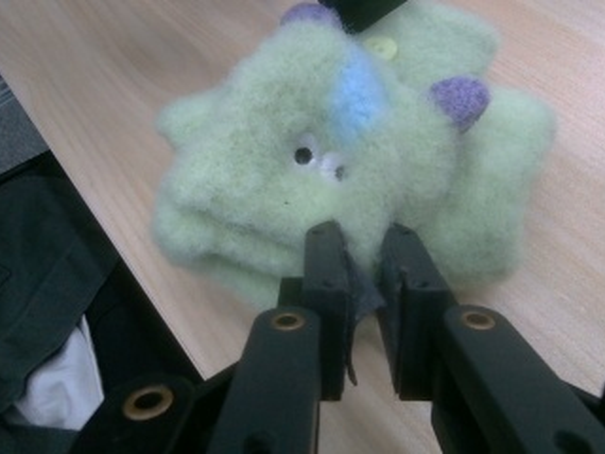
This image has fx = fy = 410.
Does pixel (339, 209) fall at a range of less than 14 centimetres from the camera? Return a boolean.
true
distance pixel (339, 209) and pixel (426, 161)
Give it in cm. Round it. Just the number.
3
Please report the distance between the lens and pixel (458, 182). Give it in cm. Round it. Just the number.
10
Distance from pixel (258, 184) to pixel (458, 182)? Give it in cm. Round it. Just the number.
5
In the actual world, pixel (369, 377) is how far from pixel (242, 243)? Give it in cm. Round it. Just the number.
5
